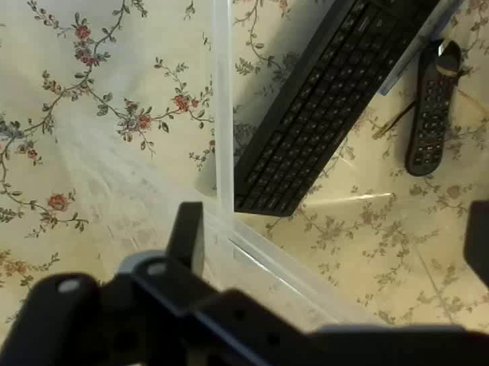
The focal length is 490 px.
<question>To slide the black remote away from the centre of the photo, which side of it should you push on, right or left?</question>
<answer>left</answer>
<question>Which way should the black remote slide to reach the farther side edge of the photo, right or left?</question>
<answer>left</answer>
